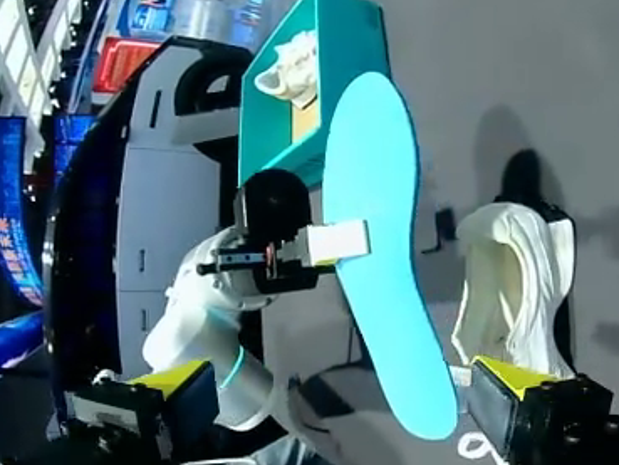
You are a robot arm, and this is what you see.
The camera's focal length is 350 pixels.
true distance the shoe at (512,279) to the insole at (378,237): 0.2 m
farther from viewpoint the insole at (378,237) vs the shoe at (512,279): the shoe
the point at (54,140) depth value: 5.2 m
